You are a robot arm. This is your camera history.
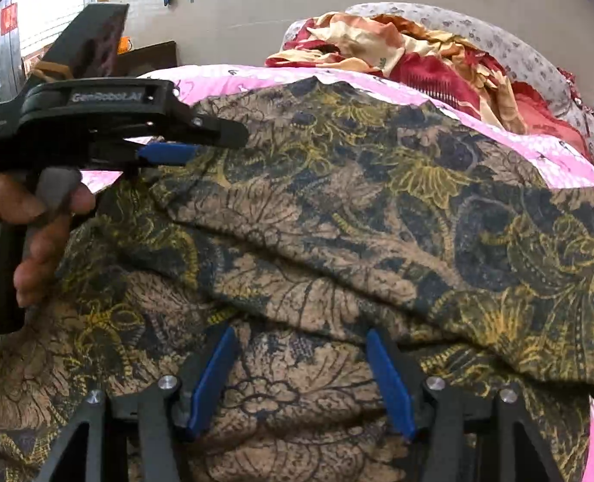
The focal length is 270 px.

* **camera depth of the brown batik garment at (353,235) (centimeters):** 14
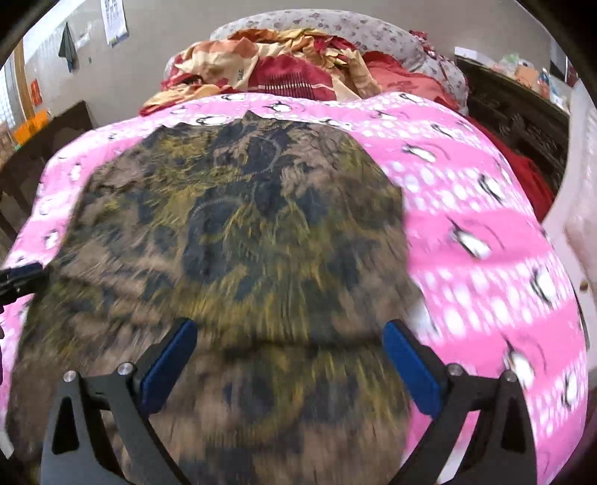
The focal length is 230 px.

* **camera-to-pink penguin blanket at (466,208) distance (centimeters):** 20
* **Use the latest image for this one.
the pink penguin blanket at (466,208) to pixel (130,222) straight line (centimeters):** 37
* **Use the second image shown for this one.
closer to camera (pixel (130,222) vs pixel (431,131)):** pixel (130,222)
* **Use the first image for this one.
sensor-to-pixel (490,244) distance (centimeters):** 13
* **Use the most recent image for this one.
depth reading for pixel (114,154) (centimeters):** 26
